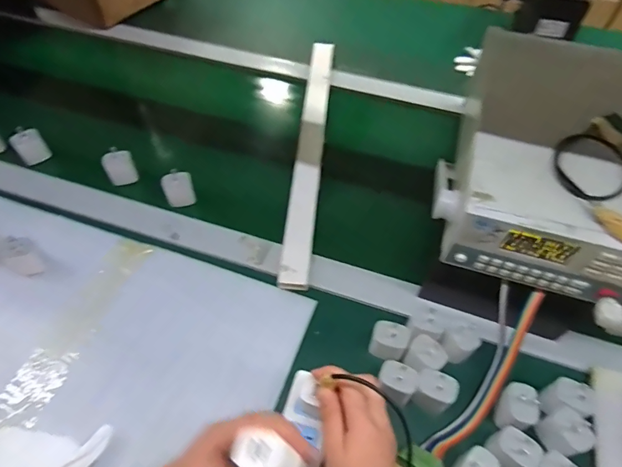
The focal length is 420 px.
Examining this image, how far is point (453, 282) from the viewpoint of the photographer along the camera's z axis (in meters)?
0.58

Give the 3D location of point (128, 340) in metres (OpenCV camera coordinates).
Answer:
(-0.227, 0.134, 0.521)

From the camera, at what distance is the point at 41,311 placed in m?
0.54

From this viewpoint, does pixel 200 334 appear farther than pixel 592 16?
No

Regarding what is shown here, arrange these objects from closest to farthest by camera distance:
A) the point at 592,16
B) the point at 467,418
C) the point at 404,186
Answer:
the point at 467,418, the point at 404,186, the point at 592,16

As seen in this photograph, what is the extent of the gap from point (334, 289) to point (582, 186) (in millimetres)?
307

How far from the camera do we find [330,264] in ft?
1.93

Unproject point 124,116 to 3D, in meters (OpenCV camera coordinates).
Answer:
(-0.432, -0.272, 0.969)

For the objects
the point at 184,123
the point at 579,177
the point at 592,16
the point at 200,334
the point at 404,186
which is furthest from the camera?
the point at 592,16

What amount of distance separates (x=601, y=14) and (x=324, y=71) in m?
1.72

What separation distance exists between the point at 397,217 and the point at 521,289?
0.901 feet

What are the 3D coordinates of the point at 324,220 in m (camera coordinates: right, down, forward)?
(0.022, -0.022, 0.713)

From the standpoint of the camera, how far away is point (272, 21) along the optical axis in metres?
1.12

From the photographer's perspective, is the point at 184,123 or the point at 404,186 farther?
the point at 184,123

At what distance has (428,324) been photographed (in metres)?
0.49

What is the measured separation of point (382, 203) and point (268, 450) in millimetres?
466

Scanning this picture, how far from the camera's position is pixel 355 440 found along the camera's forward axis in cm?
37.1

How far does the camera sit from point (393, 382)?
450 mm

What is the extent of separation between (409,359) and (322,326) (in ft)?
0.38

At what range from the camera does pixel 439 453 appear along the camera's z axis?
1.463 ft

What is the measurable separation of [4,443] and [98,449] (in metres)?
0.10

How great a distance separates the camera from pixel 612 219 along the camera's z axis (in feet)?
1.24

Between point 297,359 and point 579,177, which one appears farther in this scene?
point 297,359
